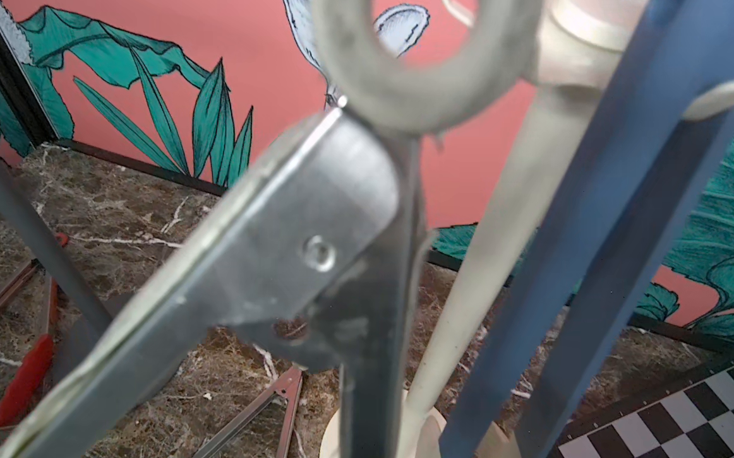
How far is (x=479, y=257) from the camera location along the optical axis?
0.564 feet

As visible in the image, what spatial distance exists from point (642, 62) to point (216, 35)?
520mm

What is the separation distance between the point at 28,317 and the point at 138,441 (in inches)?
8.35

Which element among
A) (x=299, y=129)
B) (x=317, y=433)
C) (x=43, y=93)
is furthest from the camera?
(x=43, y=93)

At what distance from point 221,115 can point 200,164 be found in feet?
0.364

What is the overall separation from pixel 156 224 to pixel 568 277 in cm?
59.0

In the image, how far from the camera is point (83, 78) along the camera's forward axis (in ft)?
2.011

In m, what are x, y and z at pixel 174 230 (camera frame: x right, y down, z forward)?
(-0.269, 0.003, 0.579)

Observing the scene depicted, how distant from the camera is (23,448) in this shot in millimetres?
68

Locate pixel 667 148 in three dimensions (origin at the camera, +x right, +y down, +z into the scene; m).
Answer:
(0.061, -0.015, 0.089)

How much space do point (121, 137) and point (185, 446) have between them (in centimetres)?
48.1

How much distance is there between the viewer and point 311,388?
452 millimetres

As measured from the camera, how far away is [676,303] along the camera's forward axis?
1.816ft

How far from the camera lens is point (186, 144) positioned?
638 mm

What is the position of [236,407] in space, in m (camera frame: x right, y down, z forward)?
(-0.137, 0.175, 0.433)

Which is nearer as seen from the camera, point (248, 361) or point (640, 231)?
point (640, 231)

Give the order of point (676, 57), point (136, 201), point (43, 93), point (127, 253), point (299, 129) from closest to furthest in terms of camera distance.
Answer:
point (299, 129)
point (676, 57)
point (127, 253)
point (136, 201)
point (43, 93)

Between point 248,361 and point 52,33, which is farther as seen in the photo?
point 52,33

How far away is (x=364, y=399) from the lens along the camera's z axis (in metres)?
0.061

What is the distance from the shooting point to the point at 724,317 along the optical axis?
0.544 metres

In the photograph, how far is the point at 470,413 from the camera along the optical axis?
148 millimetres

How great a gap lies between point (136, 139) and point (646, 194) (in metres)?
0.724
